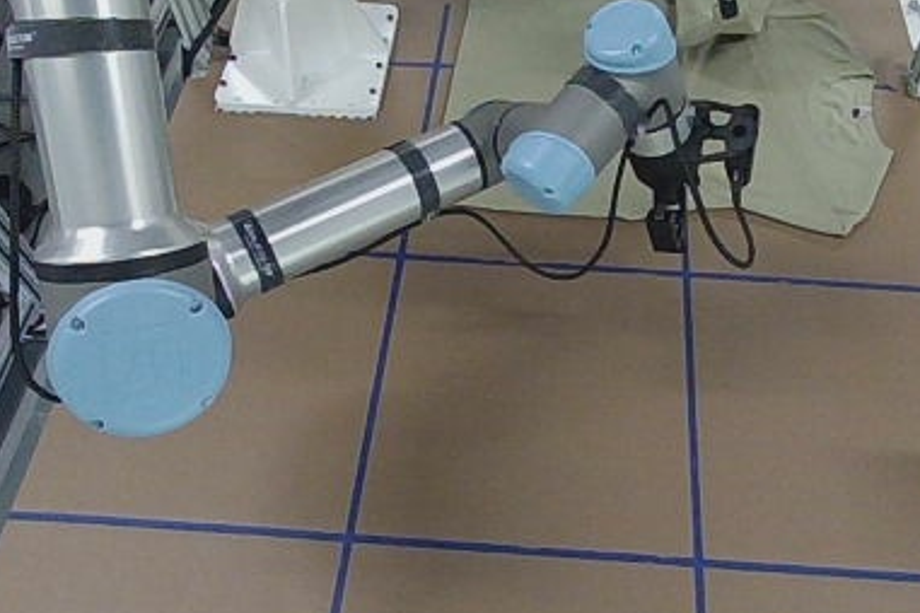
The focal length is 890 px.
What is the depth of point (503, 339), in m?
1.176
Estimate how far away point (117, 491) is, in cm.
105.3
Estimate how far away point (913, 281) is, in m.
1.232
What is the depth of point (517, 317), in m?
1.191
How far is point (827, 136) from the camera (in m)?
1.383
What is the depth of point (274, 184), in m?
1.334
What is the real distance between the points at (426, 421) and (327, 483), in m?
0.139
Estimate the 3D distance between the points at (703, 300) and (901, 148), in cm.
43.9
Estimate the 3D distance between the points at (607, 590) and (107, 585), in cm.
55.5
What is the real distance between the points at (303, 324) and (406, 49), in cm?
56.4
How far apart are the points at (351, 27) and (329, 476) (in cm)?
72.8
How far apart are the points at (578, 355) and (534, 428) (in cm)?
11.9
